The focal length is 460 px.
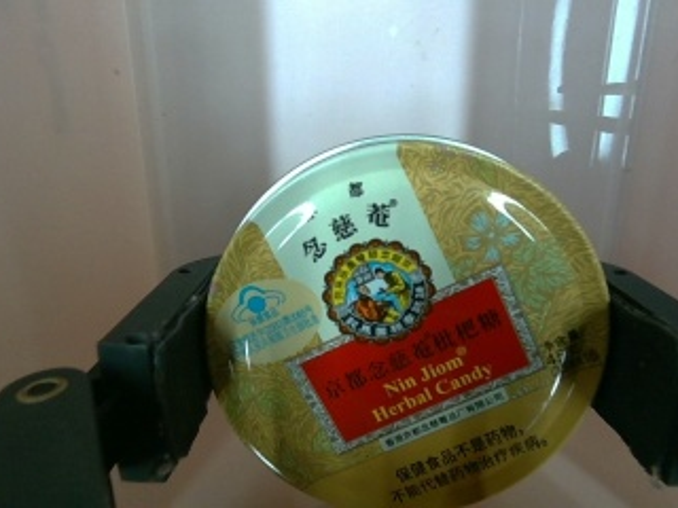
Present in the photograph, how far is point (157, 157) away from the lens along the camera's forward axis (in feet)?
0.450

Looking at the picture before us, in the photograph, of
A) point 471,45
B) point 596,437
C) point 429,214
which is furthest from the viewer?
point 596,437

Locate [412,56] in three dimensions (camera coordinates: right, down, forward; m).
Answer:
(0.021, -0.056, 0.128)

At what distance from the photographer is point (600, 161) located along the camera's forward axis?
0.136 m

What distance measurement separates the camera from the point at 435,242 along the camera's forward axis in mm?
65

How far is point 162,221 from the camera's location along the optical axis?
14.2cm

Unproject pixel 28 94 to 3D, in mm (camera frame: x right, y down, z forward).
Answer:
(-88, -46, 133)

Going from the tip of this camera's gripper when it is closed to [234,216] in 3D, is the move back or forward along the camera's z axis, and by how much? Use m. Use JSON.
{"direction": "forward", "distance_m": 0.029}

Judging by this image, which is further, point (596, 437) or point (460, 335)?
point (596, 437)

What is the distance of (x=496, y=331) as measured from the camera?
0.068m

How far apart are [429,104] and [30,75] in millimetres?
113

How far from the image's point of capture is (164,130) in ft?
0.443

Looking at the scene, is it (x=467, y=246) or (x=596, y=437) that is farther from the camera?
(x=596, y=437)

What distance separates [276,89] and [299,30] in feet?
0.056

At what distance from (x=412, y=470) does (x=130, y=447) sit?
43 mm

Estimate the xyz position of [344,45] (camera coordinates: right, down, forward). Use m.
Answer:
(0.002, -0.058, 0.128)

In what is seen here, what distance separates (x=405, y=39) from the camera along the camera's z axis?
12.7 centimetres

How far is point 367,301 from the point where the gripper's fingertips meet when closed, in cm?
4.6

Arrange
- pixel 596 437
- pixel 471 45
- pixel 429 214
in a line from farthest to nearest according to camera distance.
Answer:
pixel 596 437
pixel 471 45
pixel 429 214

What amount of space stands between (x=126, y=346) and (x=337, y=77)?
0.316 ft

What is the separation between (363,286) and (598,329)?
0.037 m

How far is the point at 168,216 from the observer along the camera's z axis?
14.2 centimetres

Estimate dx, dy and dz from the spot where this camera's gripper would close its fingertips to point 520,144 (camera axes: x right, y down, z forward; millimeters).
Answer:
(42, -39, 23)

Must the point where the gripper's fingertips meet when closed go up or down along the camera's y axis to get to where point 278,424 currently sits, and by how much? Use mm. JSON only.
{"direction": "down", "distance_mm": 20}

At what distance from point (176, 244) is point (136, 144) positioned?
31 millimetres

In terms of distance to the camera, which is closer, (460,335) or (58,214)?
(460,335)

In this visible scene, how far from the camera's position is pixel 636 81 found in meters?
0.130
